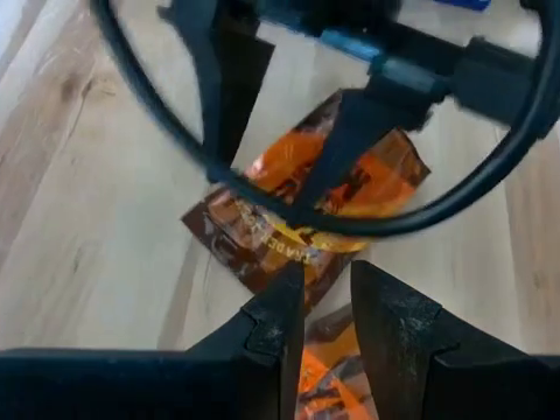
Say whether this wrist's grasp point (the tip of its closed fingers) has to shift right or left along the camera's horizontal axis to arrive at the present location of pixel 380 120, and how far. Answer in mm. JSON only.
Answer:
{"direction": "right", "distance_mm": 23}

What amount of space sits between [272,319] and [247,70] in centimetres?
13.7

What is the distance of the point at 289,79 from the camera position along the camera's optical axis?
0.809ft

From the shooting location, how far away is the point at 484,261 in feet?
0.708

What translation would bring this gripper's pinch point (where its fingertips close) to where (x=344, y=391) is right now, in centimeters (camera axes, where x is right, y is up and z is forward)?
(1.6, -5.9, 5.2)

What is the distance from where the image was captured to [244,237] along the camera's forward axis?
0.194m

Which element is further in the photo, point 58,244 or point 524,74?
point 58,244

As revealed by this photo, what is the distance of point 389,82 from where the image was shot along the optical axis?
0.424ft

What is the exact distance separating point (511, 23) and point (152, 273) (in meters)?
0.335

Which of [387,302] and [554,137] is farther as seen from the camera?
[554,137]

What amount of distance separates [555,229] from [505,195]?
3.7cm

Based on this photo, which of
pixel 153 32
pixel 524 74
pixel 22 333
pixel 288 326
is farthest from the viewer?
pixel 153 32

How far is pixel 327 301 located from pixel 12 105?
201mm

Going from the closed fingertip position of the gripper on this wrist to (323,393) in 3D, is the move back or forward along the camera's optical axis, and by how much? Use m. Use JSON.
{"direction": "forward", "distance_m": 0.051}

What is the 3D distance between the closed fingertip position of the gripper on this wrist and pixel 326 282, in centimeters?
8.6

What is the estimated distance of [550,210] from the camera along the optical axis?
23.7 cm

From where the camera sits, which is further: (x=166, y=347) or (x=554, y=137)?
(x=554, y=137)

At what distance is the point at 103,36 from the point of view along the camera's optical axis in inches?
9.22

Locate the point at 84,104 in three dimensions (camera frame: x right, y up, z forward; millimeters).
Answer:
(-111, 60, 216)

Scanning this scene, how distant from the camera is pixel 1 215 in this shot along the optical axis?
7.30 inches

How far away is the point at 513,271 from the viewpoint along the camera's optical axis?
21.6 centimetres

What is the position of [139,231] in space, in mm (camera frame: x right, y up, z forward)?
(-71, -11, 193)

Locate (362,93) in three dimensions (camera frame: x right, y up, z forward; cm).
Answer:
(2.8, 4.0, 13.0)

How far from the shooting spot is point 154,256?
18.9 cm

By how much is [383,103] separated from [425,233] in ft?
0.373

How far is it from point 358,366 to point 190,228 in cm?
10.6

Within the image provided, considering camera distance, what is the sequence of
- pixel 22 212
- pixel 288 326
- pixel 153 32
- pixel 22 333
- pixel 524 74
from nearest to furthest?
pixel 288 326 → pixel 524 74 → pixel 22 333 → pixel 22 212 → pixel 153 32
